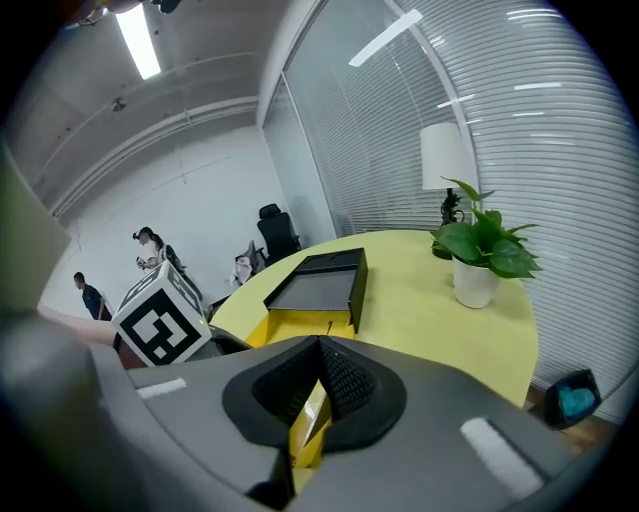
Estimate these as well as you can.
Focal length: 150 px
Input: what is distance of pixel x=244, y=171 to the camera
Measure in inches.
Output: 79.4 in
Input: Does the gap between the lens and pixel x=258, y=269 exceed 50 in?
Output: Yes
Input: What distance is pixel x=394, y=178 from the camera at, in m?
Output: 0.691 m
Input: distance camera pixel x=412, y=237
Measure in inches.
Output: 23.6 in
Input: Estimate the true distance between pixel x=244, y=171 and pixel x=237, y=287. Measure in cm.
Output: 187.6 cm
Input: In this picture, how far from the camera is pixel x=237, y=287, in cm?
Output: 232.0 cm
